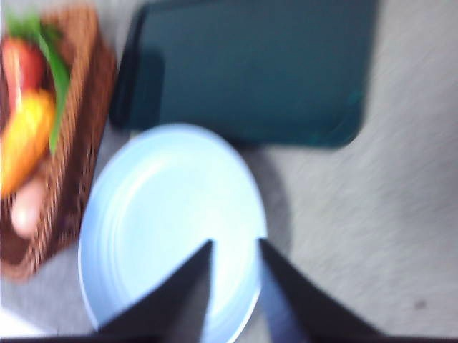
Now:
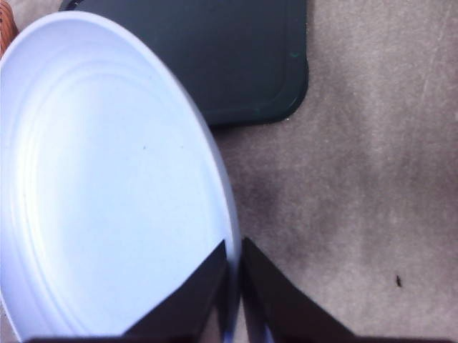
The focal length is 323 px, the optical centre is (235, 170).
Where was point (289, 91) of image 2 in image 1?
[350, 123]
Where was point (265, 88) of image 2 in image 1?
[328, 116]
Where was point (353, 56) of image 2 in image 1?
[413, 103]
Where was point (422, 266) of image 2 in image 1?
[443, 295]
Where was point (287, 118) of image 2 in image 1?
[343, 146]
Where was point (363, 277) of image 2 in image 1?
[390, 295]
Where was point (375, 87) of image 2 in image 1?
[429, 135]
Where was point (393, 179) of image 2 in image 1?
[431, 218]
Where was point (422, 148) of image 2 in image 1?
out of view
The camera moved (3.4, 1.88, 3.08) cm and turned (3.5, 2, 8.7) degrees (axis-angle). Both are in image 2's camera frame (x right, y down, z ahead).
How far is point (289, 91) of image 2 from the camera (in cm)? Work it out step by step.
In image 1: (350, 123)
Lens distortion: small
Without the rotation = (350, 123) rotated by (-3.5, -2, -8.7) degrees = (330, 128)
Shift in x = 330 − 289 = 41 px
Pixels from centre = 330 − 235 = 95 px
Depth = (focal length × move right − pixels from centre × move ahead) / shift = (323 × 3.4 − 95 × 3.08) / 41 = (1098.2 − 292.6) / 41 = 805.6 / 41 = 19.6 cm
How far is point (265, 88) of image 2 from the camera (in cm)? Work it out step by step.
In image 1: (328, 116)
Lens distortion: small
Without the rotation = (328, 116) rotated by (-3.5, -2, -8.7) degrees = (308, 124)
Shift in x = 308 − 265 = 43 px
Pixels from centre = 308 − 235 = 73 px
Depth = (focal length × move right − pixels from centre × move ahead) / shift = (323 × 3.4 − 73 × 3.08) / 43 = (1098.2 − 224.84) / 43 = 873.36 / 43 = 20.3 cm
